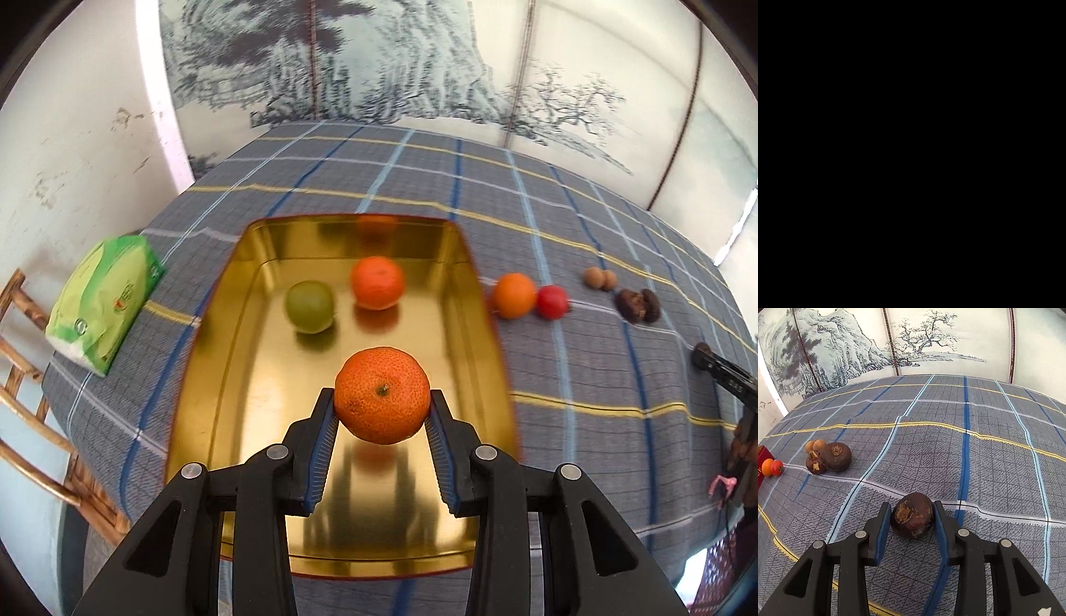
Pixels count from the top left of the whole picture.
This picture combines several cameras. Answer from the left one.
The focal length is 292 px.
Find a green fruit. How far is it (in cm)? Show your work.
Location: (309, 307)
Edges: (308, 280), (308, 334)
Apparent span = 334 − 280 = 54 px
Real span ≈ 3.7 cm
Distance = focal length × real span ÷ apparent span = 292 × 3.7 ÷ 54 = 20.0 cm
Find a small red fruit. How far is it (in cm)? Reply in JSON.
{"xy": [552, 302], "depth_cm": 21.8}
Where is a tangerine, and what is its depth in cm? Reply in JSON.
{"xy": [381, 394], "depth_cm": 10.7}
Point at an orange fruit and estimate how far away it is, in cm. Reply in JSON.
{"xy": [513, 295], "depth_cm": 21.1}
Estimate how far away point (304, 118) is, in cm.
62.3
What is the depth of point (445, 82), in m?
0.507
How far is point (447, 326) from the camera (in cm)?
22.5
